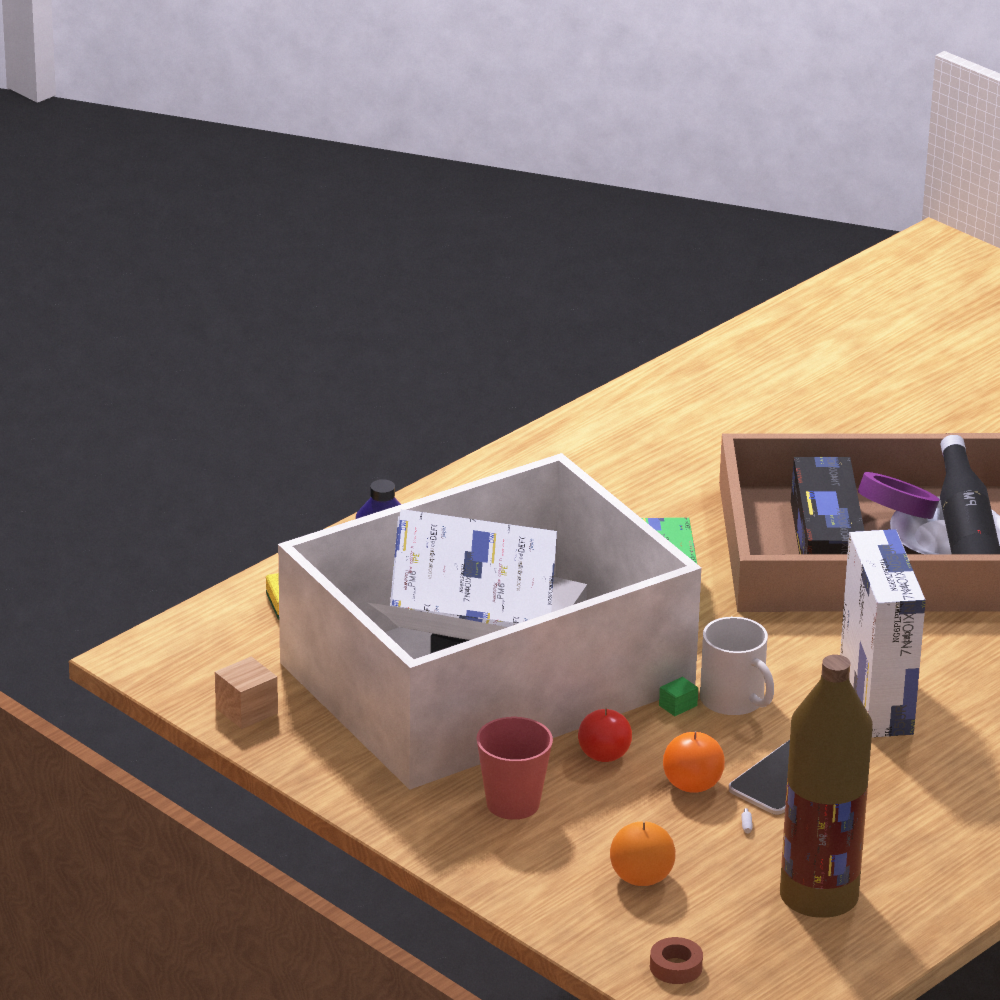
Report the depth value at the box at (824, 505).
About 4.98 m.

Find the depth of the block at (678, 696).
Maybe 4.70 m.

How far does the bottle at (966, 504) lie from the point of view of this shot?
It's about 4.96 m away.

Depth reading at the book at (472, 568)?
Somewhere near 4.68 m.

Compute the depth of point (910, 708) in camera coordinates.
Roughly 4.67 m.

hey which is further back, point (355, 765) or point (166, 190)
The more distant is point (166, 190).

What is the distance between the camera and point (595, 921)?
Somewhere near 4.38 m.

